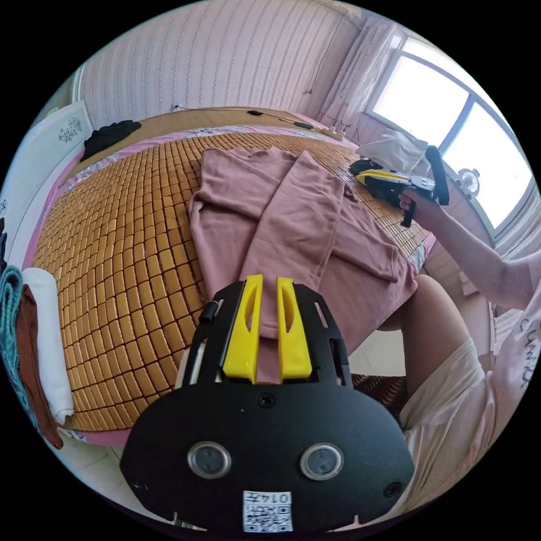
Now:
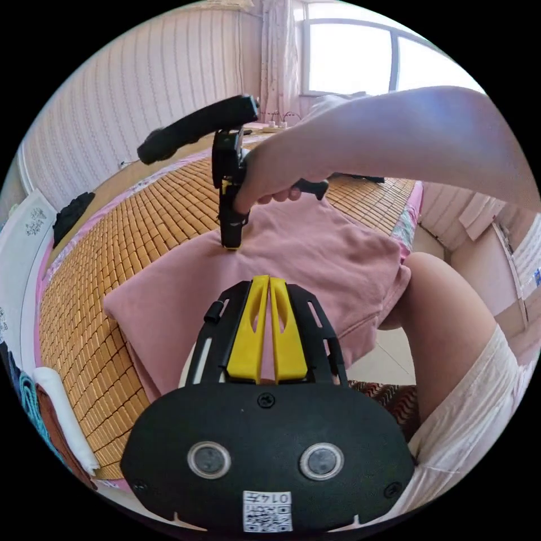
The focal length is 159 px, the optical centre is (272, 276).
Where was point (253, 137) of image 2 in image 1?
[312, 133]
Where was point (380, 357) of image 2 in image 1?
[360, 361]
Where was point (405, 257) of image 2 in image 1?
[414, 275]
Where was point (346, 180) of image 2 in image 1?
[386, 204]
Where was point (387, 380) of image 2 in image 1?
hidden
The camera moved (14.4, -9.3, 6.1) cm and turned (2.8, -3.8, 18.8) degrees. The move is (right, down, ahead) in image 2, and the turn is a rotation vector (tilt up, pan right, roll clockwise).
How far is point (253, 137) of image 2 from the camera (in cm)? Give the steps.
Same point in image 1: (312, 133)
Lens distortion: too large to triangulate
Depth by eye ≈ 87.4 cm
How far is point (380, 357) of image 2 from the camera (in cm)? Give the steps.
Same point in image 1: (360, 361)
Lens distortion: too large to triangulate
Depth by eye ≈ 69.0 cm
